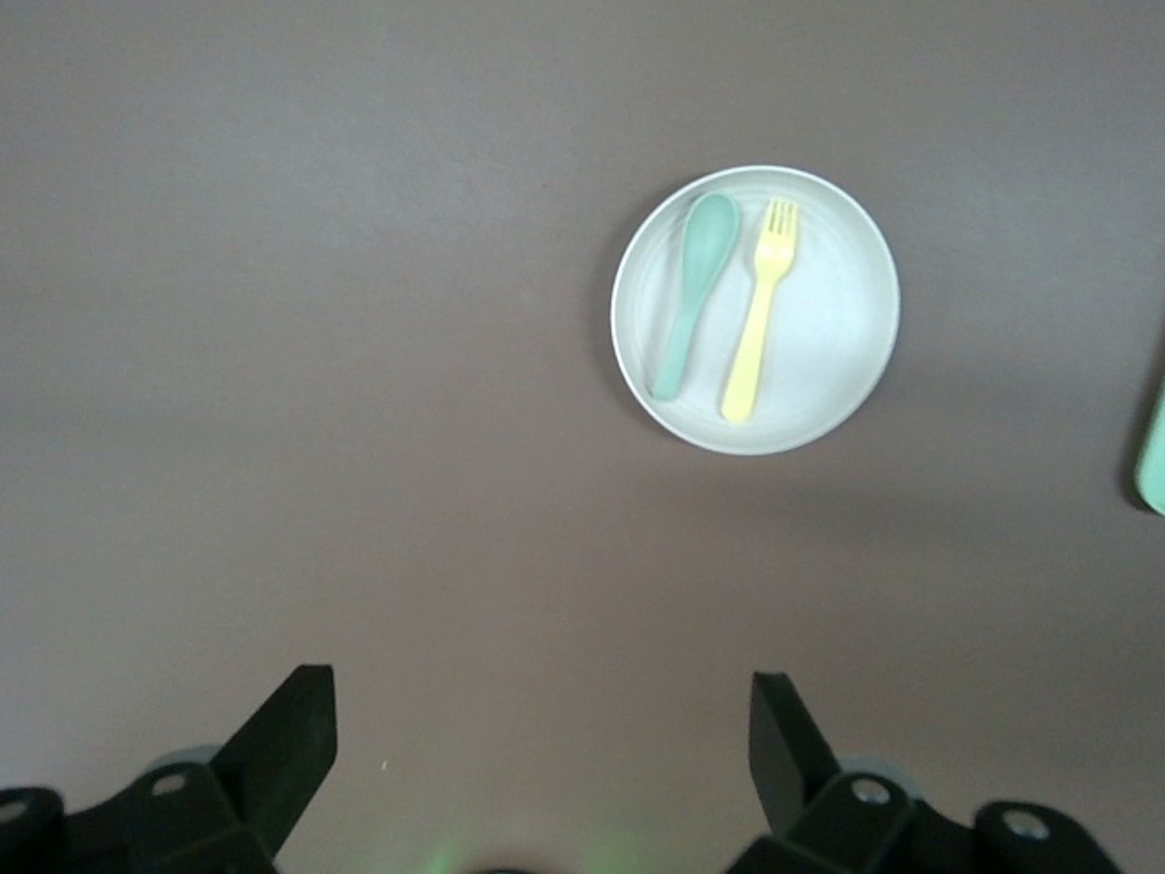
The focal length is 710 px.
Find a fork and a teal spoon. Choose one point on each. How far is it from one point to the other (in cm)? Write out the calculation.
Fork: at (778, 228), depth ≈ 48.8 cm
Teal spoon: at (714, 219), depth ≈ 48.3 cm
Gap in the image plane ≈ 4.5 cm
Depth gap = 48.8 - 48.3 = 0.5 cm
Distance = √(gap in the image plane² + depth gap²) = √(4.5² + 0.5²) = 4.5 cm
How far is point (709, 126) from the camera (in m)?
0.49
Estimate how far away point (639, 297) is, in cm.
51.3
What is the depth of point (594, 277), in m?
0.52
